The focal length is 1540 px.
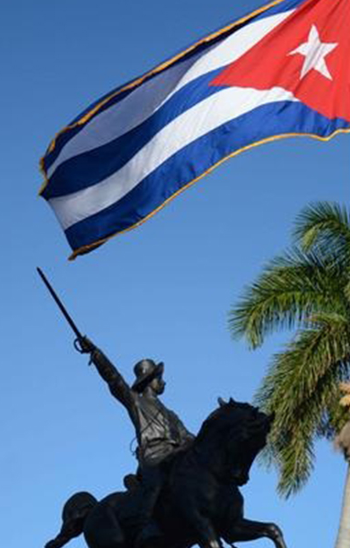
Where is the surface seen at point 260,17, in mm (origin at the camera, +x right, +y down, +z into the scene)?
(907, -2716, 16360)

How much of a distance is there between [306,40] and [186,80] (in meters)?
1.43

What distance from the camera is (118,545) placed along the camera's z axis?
15407 mm

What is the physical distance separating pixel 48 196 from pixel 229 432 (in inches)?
166

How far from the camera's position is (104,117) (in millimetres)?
17132

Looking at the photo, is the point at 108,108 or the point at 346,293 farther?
the point at 346,293

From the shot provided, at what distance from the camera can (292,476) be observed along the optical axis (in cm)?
2705

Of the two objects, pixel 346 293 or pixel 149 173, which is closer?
pixel 149 173

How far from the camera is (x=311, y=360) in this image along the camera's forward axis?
2742 centimetres

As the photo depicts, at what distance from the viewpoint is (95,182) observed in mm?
17034

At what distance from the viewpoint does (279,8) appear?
16.3 m

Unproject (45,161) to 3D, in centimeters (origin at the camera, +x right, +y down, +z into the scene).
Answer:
(-148, -128, 1760)

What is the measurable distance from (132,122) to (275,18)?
1955mm

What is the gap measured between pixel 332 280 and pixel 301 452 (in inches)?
128

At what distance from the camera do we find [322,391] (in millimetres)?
27841

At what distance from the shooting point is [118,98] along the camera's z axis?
17133 mm

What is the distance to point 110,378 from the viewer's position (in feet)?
52.7

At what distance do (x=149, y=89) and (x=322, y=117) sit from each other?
2.43m

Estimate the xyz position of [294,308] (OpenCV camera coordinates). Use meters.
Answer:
(2.19, 0.64, 28.18)

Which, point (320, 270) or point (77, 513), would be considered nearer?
point (77, 513)

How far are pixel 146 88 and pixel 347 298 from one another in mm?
11694
